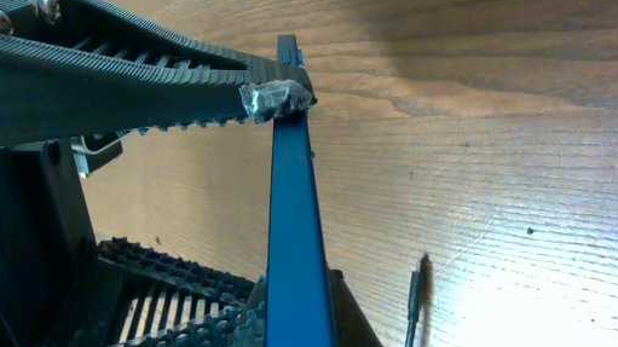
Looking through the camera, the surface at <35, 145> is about 10.9 cm away.
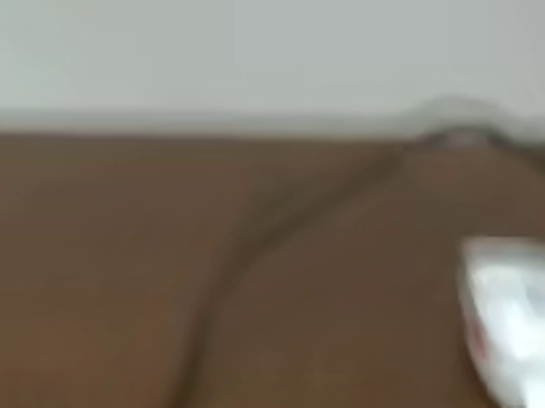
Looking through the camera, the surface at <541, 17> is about 60.8 cm away.
